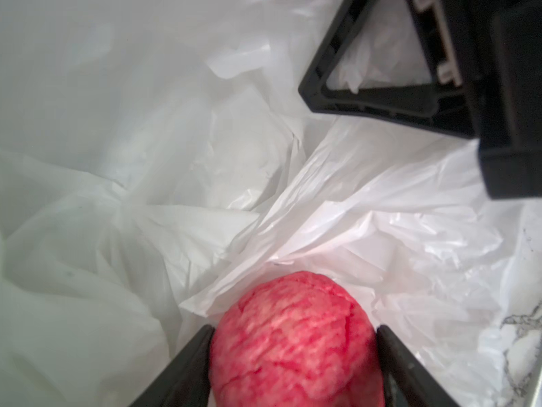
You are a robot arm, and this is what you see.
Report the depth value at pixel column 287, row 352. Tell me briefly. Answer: Approximately 73 mm.
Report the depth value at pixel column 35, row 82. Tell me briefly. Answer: Approximately 170 mm.
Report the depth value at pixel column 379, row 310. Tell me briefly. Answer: Approximately 133 mm.
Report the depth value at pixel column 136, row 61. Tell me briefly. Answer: Approximately 174 mm.
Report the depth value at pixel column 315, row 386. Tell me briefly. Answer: Approximately 71 mm.
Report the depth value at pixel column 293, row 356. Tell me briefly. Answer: Approximately 73 mm.
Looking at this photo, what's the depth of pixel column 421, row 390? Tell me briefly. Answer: Maybe 58 mm.
